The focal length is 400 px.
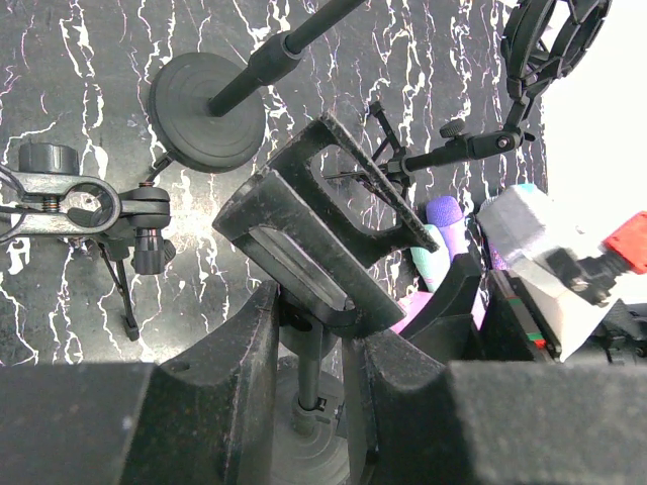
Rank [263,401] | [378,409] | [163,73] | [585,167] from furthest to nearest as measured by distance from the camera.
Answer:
1. [585,167]
2. [163,73]
3. [263,401]
4. [378,409]

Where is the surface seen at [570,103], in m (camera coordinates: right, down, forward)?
(0.483, -0.270, 0.742)

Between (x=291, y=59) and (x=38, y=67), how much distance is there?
7.94 inches

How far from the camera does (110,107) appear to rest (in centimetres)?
32.6

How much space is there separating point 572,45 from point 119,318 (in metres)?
0.386

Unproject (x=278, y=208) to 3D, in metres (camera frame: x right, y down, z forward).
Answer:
(-0.009, -0.009, 0.095)

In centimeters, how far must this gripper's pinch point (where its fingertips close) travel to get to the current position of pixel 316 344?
2.0

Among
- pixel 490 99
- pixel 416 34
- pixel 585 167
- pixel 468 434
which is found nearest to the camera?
pixel 468 434

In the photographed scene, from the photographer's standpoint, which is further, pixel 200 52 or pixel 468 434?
pixel 200 52

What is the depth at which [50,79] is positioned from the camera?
0.302 metres

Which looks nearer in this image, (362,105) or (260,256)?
(260,256)

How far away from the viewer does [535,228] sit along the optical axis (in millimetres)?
165

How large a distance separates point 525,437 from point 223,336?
7.3cm

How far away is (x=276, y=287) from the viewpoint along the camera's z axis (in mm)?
137

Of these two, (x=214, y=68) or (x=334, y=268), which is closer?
(x=334, y=268)

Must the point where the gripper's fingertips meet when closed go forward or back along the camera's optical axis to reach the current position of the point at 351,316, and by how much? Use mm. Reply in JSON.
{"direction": "back", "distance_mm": 45}

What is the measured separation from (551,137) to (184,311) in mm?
760

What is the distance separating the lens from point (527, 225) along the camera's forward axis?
0.168 m

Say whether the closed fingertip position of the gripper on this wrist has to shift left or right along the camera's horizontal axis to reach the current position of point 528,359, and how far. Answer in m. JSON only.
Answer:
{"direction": "right", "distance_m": 0.103}

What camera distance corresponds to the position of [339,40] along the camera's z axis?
0.468 metres

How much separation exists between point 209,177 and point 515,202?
27.6 cm

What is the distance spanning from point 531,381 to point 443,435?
12 mm

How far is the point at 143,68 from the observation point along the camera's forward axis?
13.41 inches

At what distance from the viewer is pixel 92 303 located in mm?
314

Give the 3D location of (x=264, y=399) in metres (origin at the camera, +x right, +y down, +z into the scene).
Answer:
(-0.012, 0.036, 0.092)

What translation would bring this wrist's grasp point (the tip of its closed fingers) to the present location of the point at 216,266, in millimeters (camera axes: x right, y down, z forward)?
(-92, 1, 225)

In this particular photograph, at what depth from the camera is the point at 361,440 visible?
7.7 centimetres
